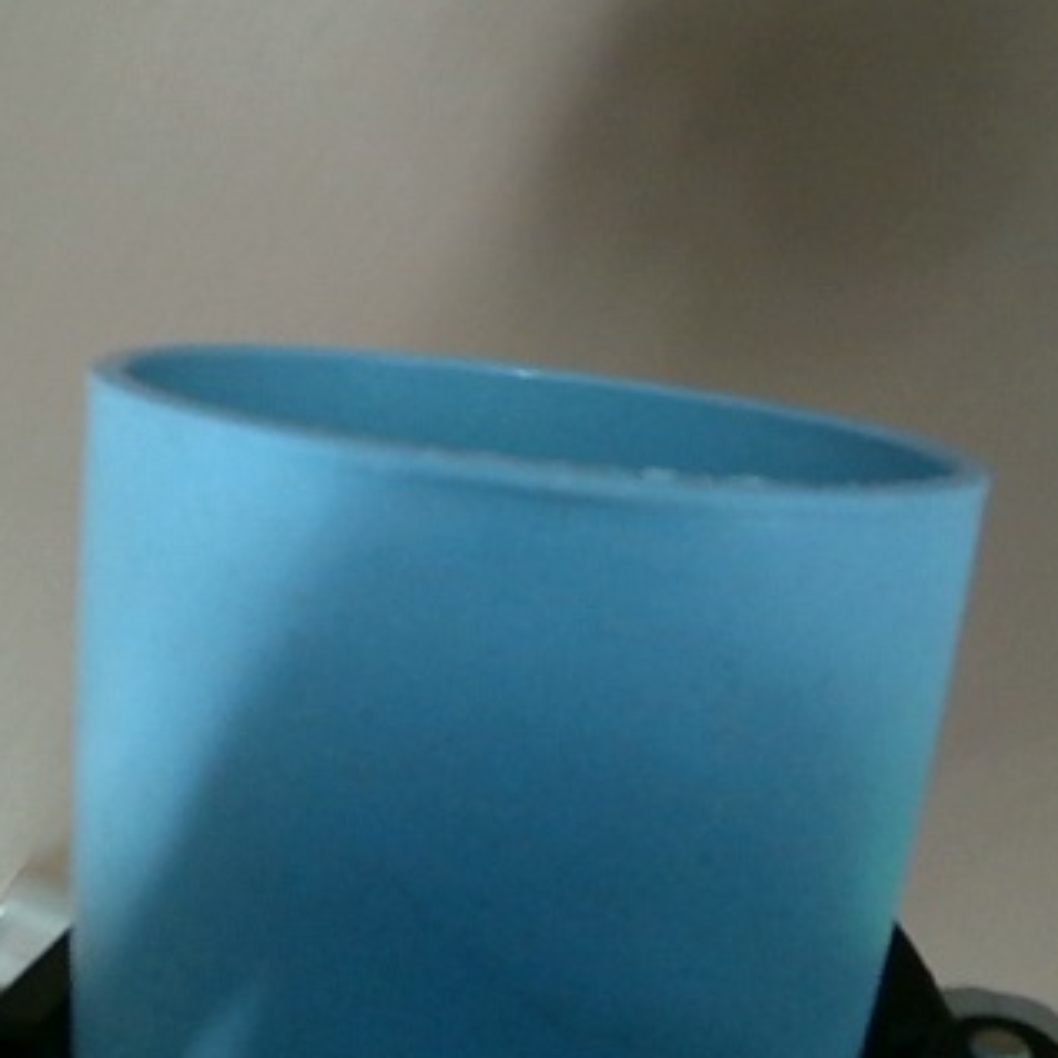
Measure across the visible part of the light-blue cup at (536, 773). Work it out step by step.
Actual span ≈ 6.7 cm
Endpoints: (78, 760), (923, 785)
Span in the image = √((923 − 78)² + (785 − 760)²) = 845 px
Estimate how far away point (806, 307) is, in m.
0.318
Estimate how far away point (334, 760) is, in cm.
8.5
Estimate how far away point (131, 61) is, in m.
0.291
